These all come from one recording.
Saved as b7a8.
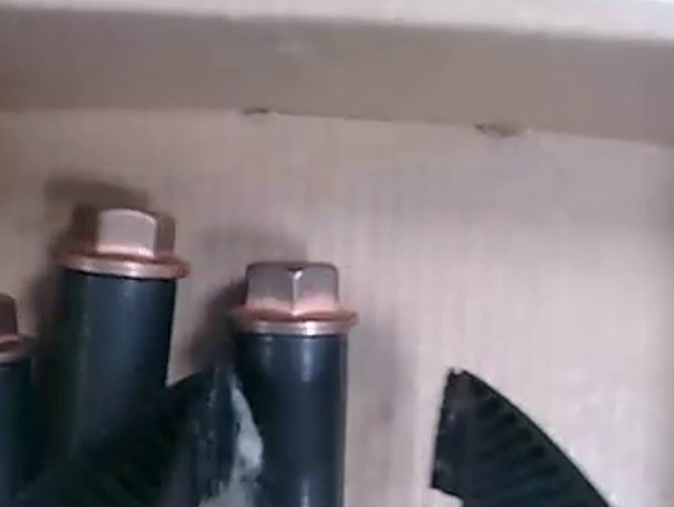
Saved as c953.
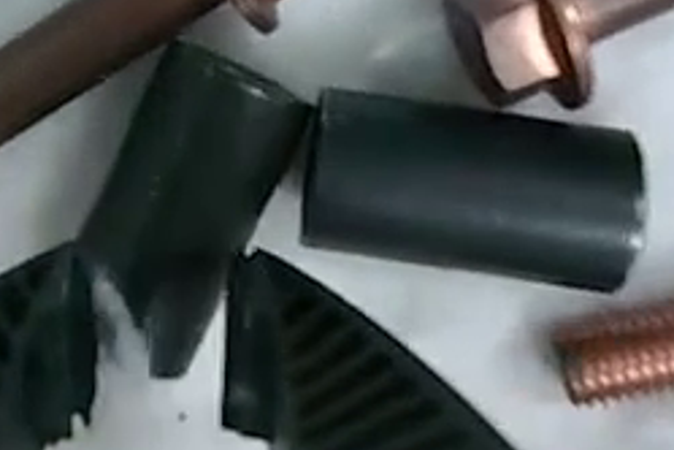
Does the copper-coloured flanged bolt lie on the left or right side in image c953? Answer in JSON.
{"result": "left"}
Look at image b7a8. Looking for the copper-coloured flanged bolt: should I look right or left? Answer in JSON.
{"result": "left"}
